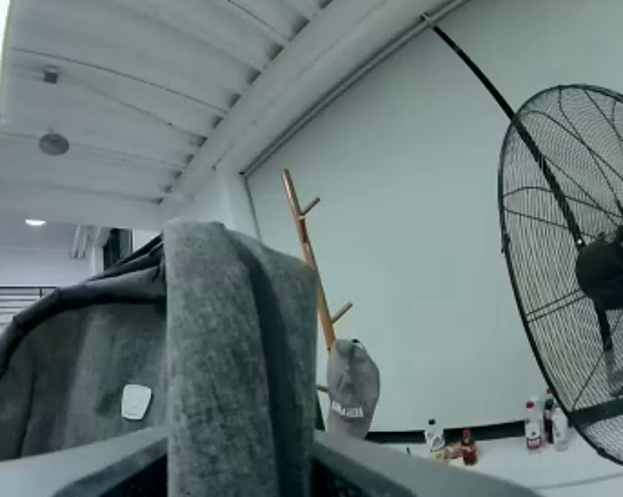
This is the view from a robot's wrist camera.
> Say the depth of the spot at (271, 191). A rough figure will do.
~7 feet.
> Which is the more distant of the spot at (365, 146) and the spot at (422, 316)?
The spot at (365, 146).
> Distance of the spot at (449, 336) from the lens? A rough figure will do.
~4 feet.
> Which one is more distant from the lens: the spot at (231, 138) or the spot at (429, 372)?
The spot at (231, 138).
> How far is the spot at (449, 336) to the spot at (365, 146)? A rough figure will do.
~4 feet.
